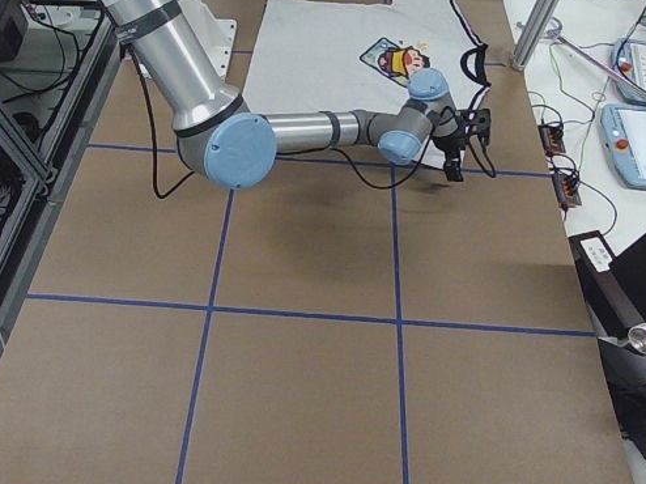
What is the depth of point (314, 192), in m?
1.19
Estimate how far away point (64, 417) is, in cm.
90.6
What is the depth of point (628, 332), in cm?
106.0
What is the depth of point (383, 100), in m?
1.37
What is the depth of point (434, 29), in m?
1.55
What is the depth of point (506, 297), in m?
1.04
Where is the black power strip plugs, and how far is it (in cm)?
(566, 185), 128.7 cm
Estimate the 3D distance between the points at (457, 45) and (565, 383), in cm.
98.5
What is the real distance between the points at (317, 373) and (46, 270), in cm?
63.5
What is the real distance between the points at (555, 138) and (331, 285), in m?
0.81
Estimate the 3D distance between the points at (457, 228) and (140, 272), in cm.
73.3
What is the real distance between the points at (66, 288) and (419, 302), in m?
0.77
